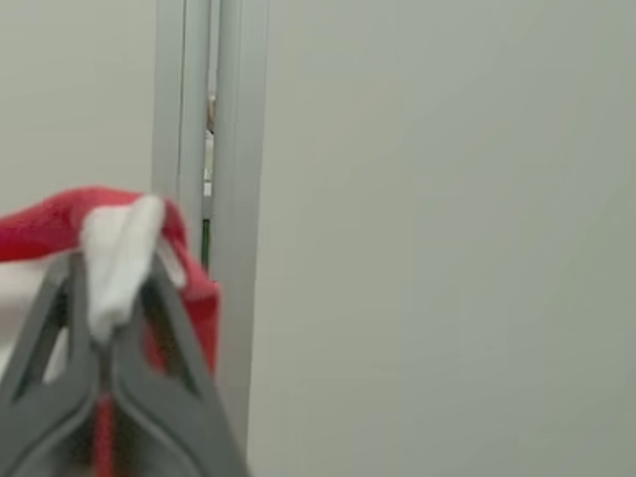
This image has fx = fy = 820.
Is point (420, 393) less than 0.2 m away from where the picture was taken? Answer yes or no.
No
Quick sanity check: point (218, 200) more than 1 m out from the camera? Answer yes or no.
No
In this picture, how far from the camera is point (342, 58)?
0.564 m
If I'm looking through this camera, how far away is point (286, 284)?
0.574 m
